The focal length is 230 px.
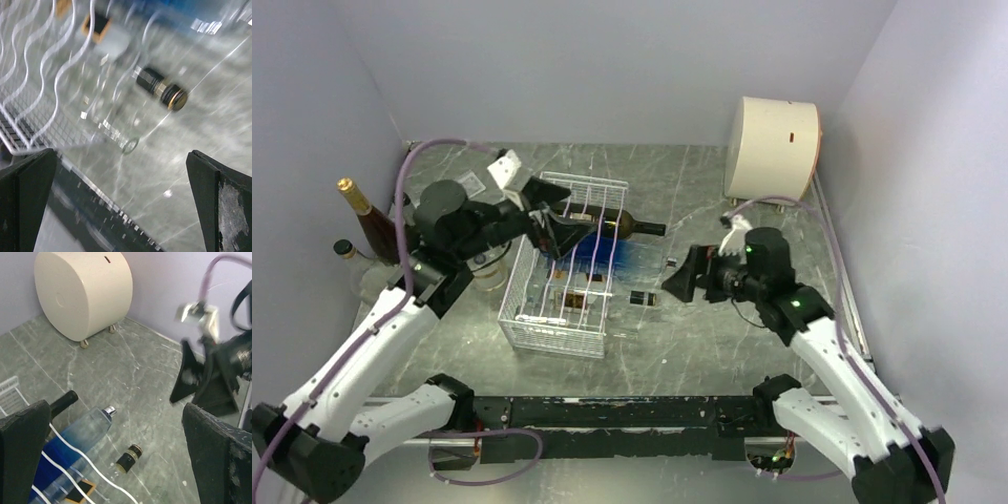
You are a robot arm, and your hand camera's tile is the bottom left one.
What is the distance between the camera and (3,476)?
92 millimetres

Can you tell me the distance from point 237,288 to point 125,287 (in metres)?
0.32

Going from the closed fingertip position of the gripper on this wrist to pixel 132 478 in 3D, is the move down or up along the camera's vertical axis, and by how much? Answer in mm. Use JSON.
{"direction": "down", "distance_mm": 190}

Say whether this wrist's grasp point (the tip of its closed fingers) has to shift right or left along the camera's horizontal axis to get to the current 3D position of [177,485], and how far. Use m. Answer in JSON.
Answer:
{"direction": "right", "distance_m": 0.114}

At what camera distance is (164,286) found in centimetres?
75.4

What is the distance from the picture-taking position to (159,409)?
1.949ft

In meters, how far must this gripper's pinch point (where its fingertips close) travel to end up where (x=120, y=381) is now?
0.48

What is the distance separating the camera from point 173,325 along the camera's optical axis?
822 mm

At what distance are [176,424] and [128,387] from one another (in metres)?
0.16

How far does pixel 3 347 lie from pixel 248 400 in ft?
2.39

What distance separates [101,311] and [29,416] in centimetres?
50.9

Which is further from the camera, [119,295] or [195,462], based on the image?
[119,295]

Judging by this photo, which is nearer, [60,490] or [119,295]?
[60,490]

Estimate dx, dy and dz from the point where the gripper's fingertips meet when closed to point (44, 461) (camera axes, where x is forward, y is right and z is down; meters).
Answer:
(0.237, -0.133, 0.126)

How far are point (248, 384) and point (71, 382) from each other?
554 mm

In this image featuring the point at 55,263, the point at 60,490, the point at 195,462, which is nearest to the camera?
the point at 195,462

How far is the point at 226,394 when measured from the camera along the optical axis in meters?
0.32

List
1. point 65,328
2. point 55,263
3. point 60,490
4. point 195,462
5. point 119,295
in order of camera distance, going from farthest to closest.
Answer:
1. point 65,328
2. point 119,295
3. point 55,263
4. point 60,490
5. point 195,462

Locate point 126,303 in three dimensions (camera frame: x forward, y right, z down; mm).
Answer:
(655, 2, -216)

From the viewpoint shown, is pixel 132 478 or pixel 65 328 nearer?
pixel 132 478

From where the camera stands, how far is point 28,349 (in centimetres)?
64.8

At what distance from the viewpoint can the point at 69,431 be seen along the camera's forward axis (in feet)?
1.41

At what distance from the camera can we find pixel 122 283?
0.60 m

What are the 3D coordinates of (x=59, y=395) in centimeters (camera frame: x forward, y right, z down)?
(56.6, -16.6, 4.3)

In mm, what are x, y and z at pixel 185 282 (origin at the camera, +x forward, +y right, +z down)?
(711, 187, -299)

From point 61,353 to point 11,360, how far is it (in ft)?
0.44

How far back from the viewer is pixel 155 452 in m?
0.51
